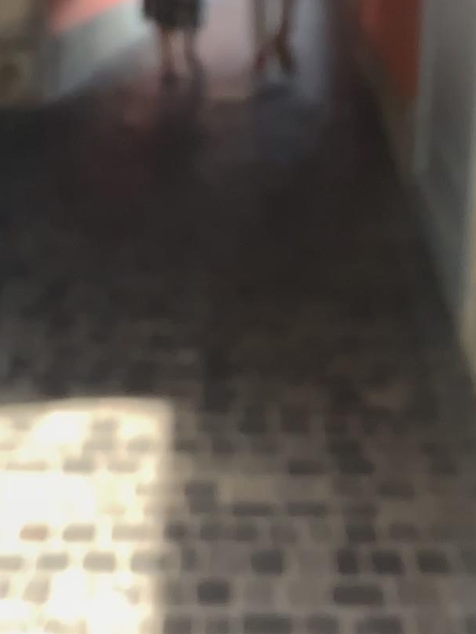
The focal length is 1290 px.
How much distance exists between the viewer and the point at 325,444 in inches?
119

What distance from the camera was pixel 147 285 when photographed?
3895mm

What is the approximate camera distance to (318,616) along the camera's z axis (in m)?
2.40

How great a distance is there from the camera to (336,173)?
497 cm

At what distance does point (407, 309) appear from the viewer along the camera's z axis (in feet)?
12.4

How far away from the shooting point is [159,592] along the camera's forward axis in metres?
2.47

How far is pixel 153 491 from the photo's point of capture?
9.21ft

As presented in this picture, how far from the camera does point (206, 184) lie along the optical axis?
4808mm
